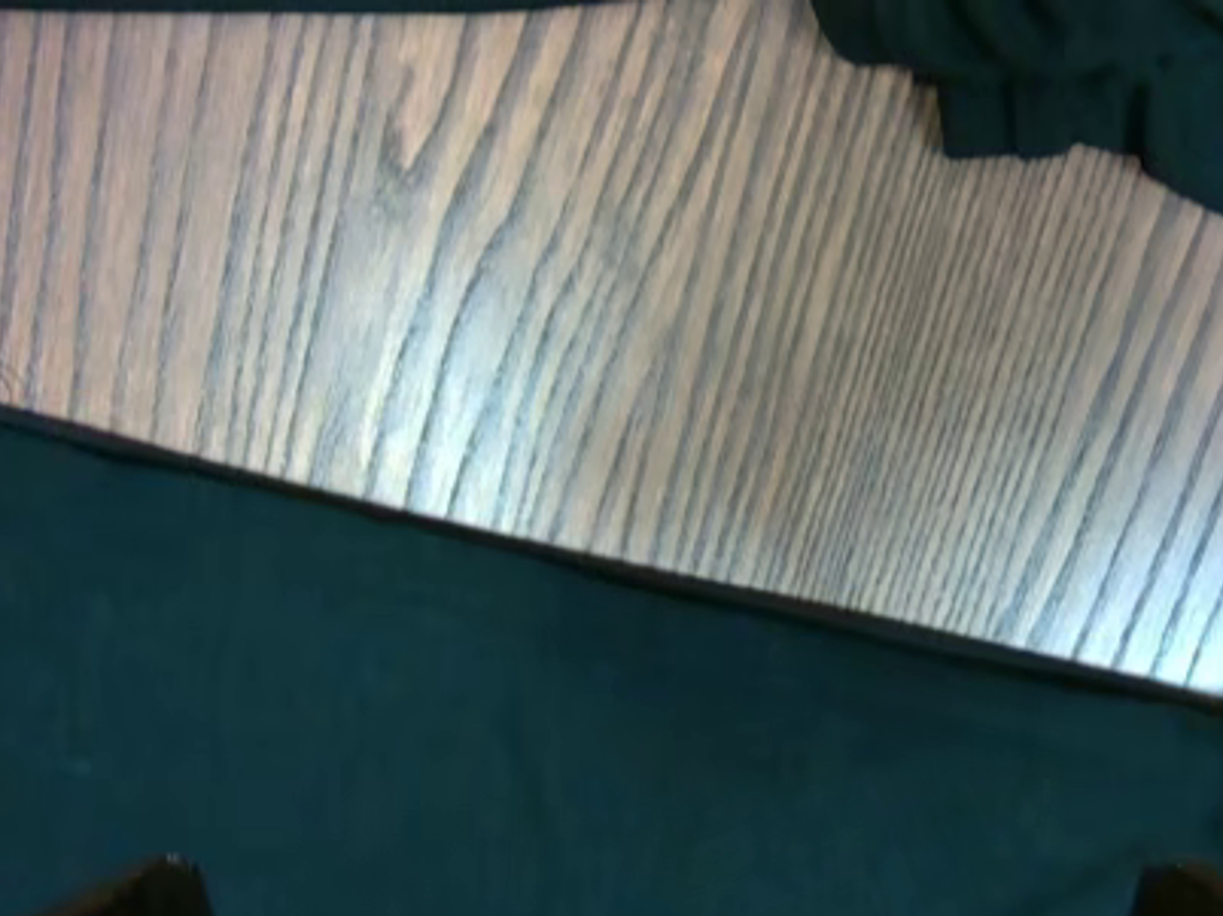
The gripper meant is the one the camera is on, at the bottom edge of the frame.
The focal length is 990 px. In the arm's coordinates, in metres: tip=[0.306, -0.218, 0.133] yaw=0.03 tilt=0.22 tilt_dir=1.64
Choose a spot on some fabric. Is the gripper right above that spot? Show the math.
Fabric: at (631, 835)
Spot straight below the gripper: (675, 567)
Offset right in the image ≈ -0.010 m
Offset up in the image ≈ -0.069 m
Image right, in the arm's axes = (cos(yaw), sin(yaw)) = (cos(0.03), sin(0.03)) = (1.000, 0.030)
Image up, in the arm's axes = (-sin(yaw), cos(yaw)) = (-0.030, 1.000)
Move = offset right × image right + offset up × image up = -0.010 × (1.000, 0.030) + (-0.069) × (-0.030, 1.000) = (-0.008, -0.069) m
Target = tip + move = (0.306, -0.218) + (-0.008, -0.069) = (0.298, -0.287) m
Length of the move = √((-0.008)² + (-0.069)²) = 0.069 m
Lined up (within 0.02 m)? 0.069 ≥ 0.02, so no
